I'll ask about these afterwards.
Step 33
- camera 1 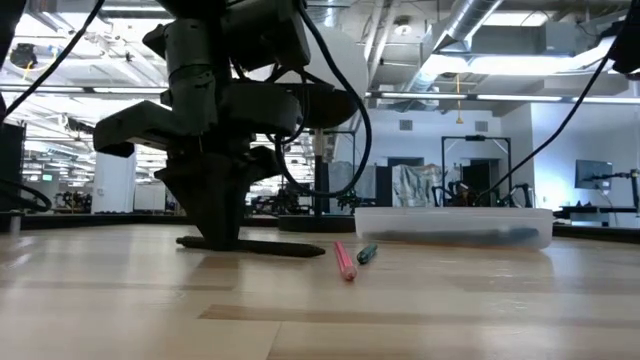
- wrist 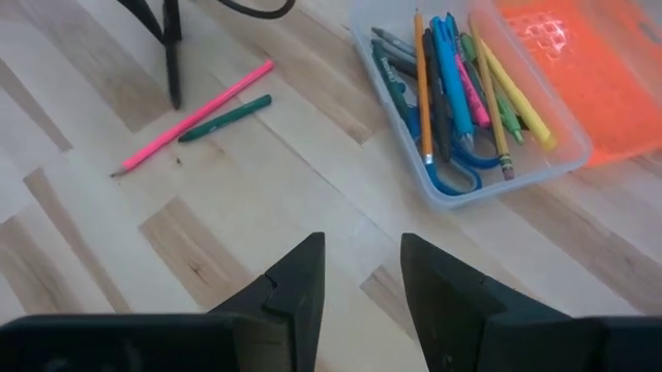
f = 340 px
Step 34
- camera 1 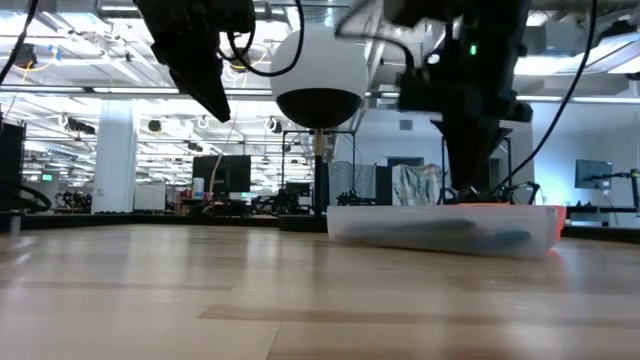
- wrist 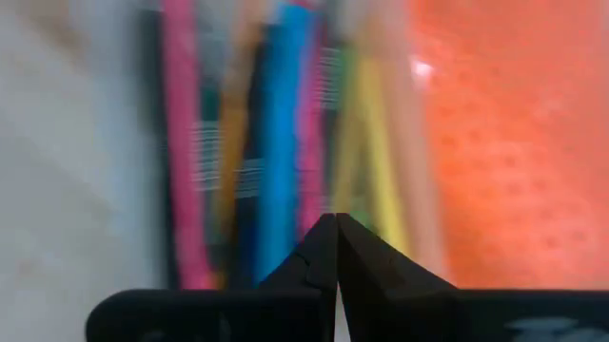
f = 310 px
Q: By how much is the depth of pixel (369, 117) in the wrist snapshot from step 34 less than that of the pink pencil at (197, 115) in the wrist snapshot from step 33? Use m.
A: 0.128 m.
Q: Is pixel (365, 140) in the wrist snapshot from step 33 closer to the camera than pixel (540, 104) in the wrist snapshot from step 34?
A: No.
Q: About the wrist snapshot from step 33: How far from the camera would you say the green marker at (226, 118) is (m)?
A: 0.296 m.
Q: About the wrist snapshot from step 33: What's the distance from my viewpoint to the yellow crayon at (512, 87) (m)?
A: 0.292 m.
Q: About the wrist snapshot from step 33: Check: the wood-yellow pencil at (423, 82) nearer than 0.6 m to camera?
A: Yes.
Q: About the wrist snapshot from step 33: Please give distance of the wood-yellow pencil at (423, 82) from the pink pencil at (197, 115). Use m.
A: 0.202 m.
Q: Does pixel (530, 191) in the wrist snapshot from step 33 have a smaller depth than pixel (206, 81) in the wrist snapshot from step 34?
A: No.
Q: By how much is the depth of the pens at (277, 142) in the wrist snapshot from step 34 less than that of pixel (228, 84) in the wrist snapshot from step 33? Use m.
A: 0.157 m.
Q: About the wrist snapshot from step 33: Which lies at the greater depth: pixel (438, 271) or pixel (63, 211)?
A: Pixel (63, 211).
